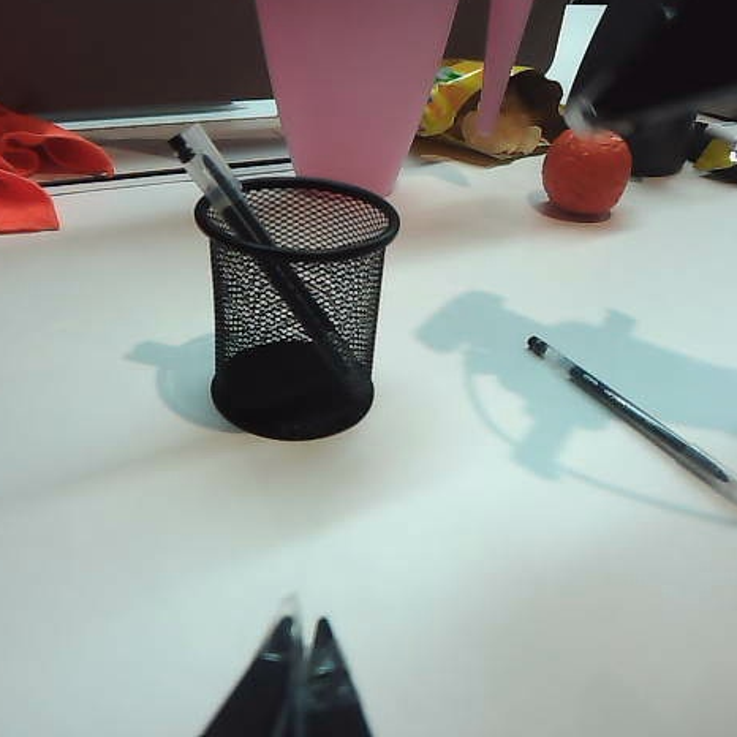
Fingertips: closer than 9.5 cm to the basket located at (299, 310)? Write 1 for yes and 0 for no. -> 0
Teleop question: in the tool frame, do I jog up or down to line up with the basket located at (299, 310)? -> down
